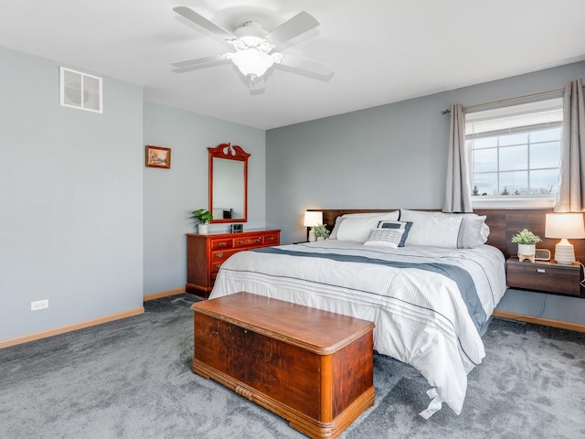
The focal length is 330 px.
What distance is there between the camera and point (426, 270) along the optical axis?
2123 millimetres

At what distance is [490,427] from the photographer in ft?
5.67

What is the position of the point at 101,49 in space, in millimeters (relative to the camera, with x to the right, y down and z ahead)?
(-1676, -1484, 2875)

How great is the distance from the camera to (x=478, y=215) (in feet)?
12.0

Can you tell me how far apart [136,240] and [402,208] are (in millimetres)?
3248

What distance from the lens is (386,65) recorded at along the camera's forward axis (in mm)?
3217

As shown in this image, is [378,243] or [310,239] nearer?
[378,243]

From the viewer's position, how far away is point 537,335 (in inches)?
120

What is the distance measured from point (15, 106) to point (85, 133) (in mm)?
558

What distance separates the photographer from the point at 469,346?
6.04 feet

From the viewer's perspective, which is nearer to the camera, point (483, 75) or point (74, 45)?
point (74, 45)

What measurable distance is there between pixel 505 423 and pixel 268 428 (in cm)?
127

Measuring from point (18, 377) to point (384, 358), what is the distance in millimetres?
2623

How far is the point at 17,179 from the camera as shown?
9.46ft

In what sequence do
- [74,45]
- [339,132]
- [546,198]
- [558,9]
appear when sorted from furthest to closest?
[339,132]
[546,198]
[74,45]
[558,9]

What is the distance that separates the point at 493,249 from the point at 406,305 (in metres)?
1.98

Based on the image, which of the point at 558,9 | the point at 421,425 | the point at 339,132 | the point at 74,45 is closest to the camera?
the point at 421,425

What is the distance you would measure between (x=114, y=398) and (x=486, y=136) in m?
4.31

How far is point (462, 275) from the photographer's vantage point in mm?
2230

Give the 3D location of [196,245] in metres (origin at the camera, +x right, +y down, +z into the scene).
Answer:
(-1.32, 0.36, 4.52)

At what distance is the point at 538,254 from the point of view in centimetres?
329

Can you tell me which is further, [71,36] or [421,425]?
[71,36]

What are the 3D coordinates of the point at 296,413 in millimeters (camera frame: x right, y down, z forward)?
(21, 1011, 1710)
